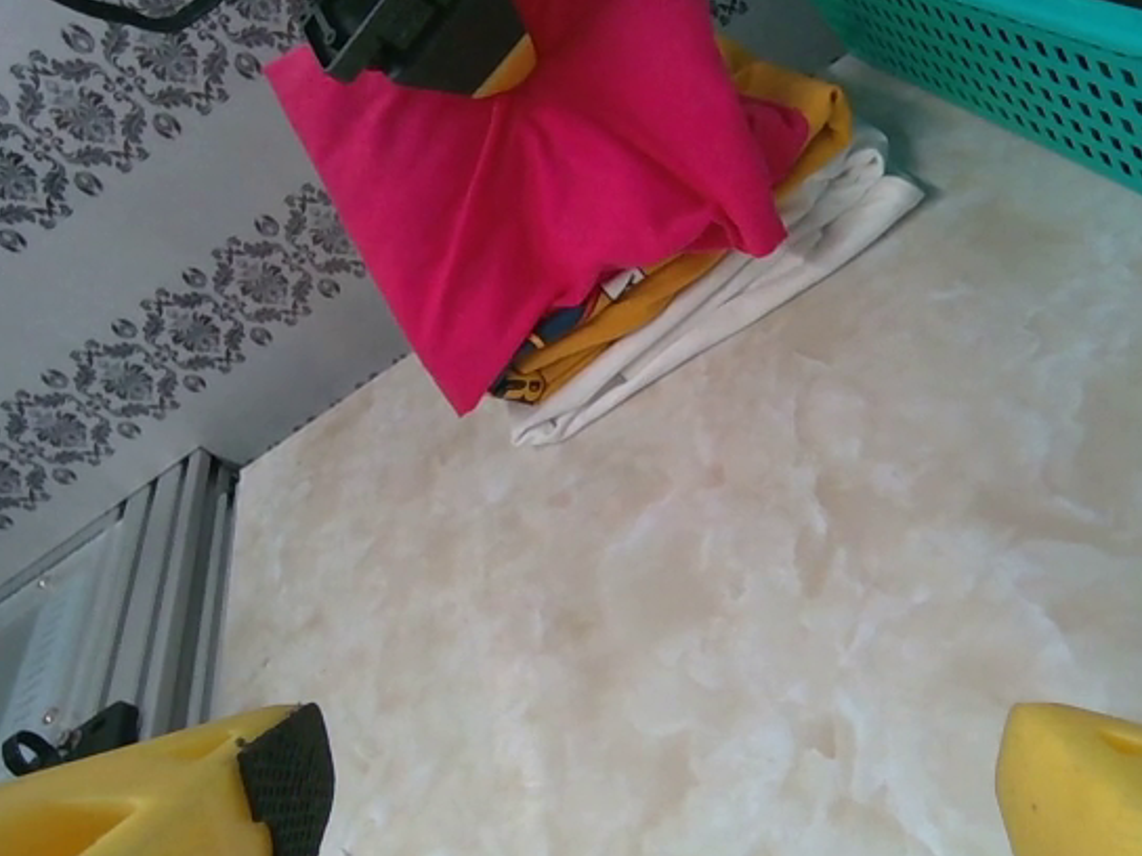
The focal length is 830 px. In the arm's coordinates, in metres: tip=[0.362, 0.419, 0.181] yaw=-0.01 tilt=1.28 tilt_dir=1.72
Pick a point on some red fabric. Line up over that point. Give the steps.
Red fabric: pixel (488, 210)
Spot straight below the gripper: below the image
Offset right in the image ≈ -0.107 m
Offset up in the image ≈ 0.279 m
Image right, in the arm's axes = (cos(yaw), sin(yaw)) = (cos(-0.01), sin(-0.01)) = (1.000, -0.010)
Image up, in the arm's axes = (-sin(yaw), cos(yaw)) = (0.010, 1.000)
Move = offset right × image right + offset up × image up = -0.107 × (1.000, -0.010) + 0.279 × (0.010, 1.000) = (-0.104, 0.280) m
Target = tip + move = (0.362, 0.419) + (-0.104, 0.280) = (0.258, 0.699) m
Distance to move = √((-0.104)² + 0.280²) = 0.299 m
Lined up to begin with (within 0.02 m)? 0.299 ≥ 0.02, so no
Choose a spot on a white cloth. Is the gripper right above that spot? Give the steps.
White cloth: pixel (853, 200)
Spot straight below the gripper: below the image
Offset right in the image ≈ 0.034 m
Offset up in the image ≈ 0.312 m
Image right, in the arm's axes = (cos(yaw), sin(yaw)) = (cos(-0.01), sin(-0.01)) = (1.000, -0.010)
Image up, in the arm's axes = (-sin(yaw), cos(yaw)) = (0.010, 1.000)
Move = offset right × image right + offset up × image up = 0.034 × (1.000, -0.010) + 0.312 × (0.010, 1.000) = (0.037, 0.312) m
Target = tip + move = (0.362, 0.419) + (0.037, 0.312) = (0.399, 0.731) m
Distance to move = √(0.037² + 0.312²) = 0.314 m
Lined up (within 0.02 m)? 0.314 ≥ 0.02, so no
